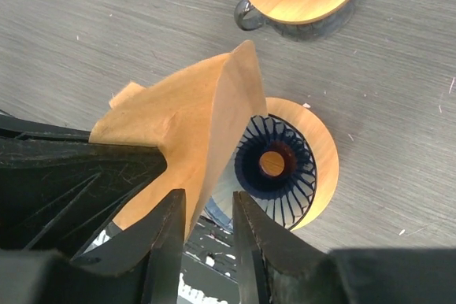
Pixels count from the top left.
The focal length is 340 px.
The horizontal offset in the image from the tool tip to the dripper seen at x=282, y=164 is 2.6 in right.
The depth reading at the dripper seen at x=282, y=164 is 12.4 in.
